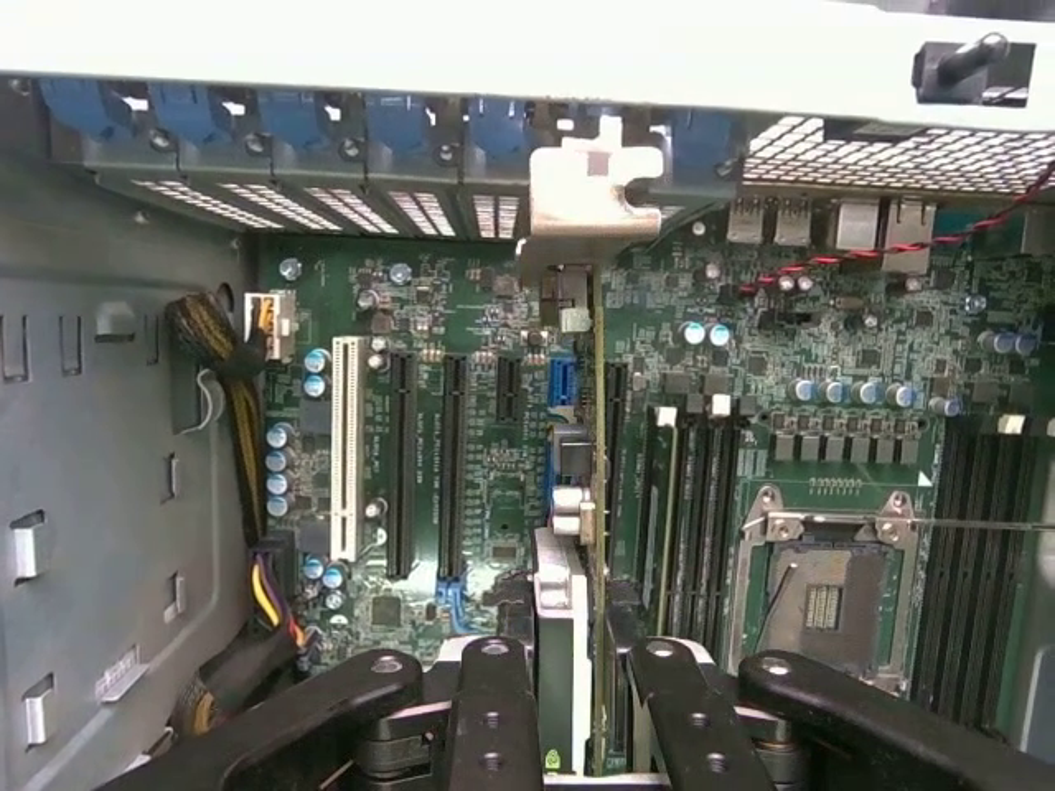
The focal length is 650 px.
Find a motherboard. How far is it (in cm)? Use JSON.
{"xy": [788, 477], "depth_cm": 26.5}
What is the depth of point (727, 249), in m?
0.251
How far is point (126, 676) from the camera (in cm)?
17.7
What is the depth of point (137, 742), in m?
0.183
